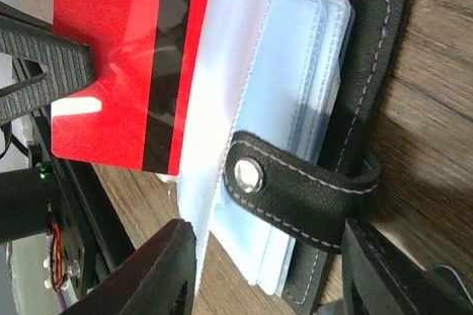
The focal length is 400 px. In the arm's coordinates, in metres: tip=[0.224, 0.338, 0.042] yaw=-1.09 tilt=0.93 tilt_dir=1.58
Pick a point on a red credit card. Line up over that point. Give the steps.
Red credit card: pixel (137, 8)
Going straight down, the gripper lands at: (280, 239)
Gap right in the image: about -0.069 m
Gap up in the image: about 0.065 m
Image right, in the arm's axes = (cos(yaw), sin(yaw)) = (cos(-1.09), sin(-1.09)) = (0.462, -0.887)
Image up, in the arm's axes = (-sin(yaw), cos(yaw)) = (0.887, 0.462)
Move = gap right * image right + gap up * image up = -0.069 * (0.462, -0.887) + 0.065 * (0.887, 0.462) = (0.026, 0.091) m
Target = tip + move = (0.224, 0.338) + (0.026, 0.091) = (0.250, 0.429) m
Distance to move = sqrt(0.026^2 + 0.091^2) = 0.095 m
Lined up before moving (within 0.02 m)? 0.095 >= 0.02, so no
